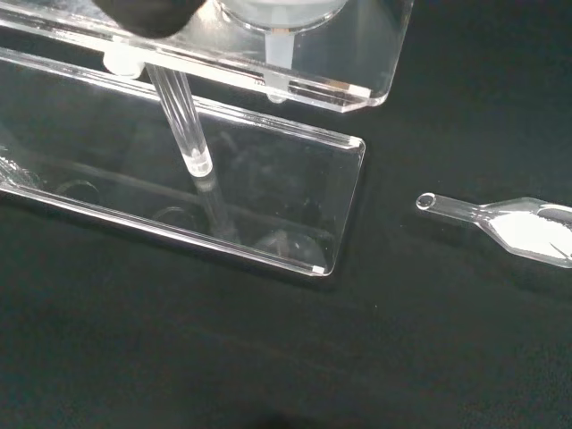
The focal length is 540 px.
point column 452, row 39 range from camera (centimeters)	38.9
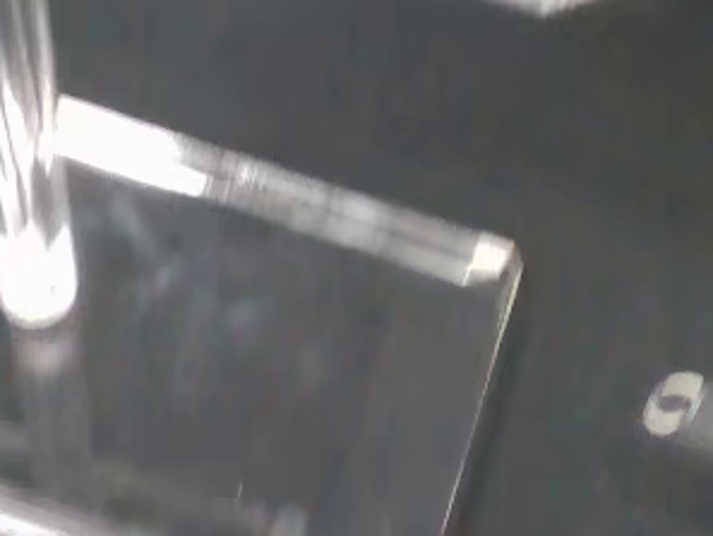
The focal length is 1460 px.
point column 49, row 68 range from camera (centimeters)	26.3
